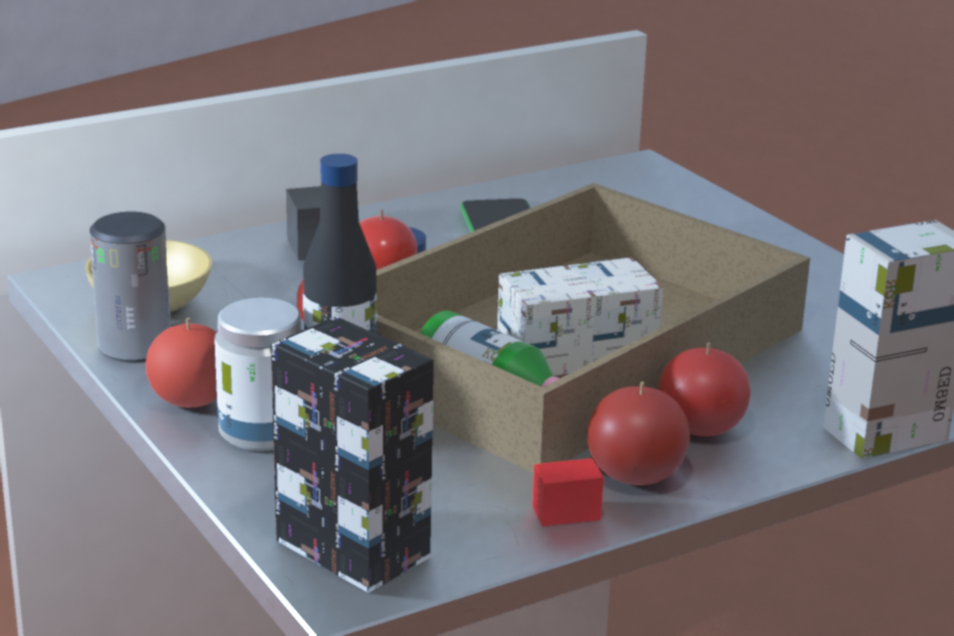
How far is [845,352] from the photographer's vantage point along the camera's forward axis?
1.508m

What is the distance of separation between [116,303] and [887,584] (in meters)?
1.528

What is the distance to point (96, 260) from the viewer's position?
1599 mm

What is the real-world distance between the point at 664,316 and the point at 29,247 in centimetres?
63.9

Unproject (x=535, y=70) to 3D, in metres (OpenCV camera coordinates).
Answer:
(0.066, -0.281, 2.073)

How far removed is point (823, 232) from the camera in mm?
3964

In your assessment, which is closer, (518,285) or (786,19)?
(518,285)

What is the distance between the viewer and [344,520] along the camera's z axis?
1.311 metres

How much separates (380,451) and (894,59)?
4.091m

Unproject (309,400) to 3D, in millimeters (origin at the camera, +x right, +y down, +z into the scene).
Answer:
(-119, 59, 1296)

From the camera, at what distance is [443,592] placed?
1.323 metres

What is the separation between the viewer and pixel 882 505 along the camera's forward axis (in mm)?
2949

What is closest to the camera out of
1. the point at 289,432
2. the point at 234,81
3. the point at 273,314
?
the point at 289,432

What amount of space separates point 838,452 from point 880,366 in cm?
9.0

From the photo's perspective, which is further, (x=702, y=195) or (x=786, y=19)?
(x=786, y=19)

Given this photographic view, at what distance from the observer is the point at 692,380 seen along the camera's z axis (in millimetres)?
1502

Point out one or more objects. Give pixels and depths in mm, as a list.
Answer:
- box [893, 341]: 1470 mm
- jar [249, 368]: 1459 mm

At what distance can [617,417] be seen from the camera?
1431mm
